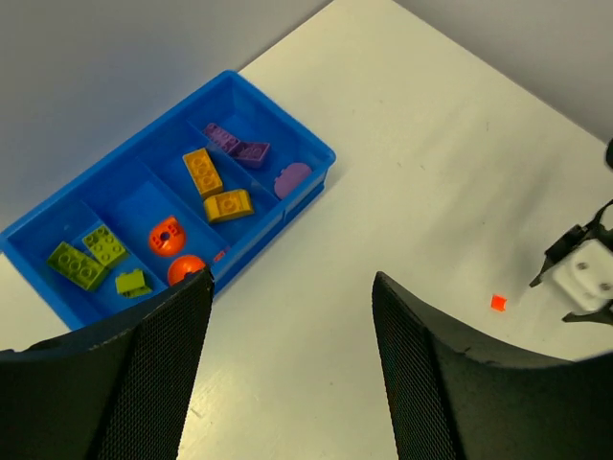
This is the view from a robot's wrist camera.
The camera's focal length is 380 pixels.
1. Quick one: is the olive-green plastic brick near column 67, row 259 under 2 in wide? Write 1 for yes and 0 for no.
1
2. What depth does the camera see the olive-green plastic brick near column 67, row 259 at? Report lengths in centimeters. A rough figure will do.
Looks like 46 cm.
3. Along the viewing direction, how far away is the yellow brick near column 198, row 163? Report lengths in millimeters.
Around 524 mm.
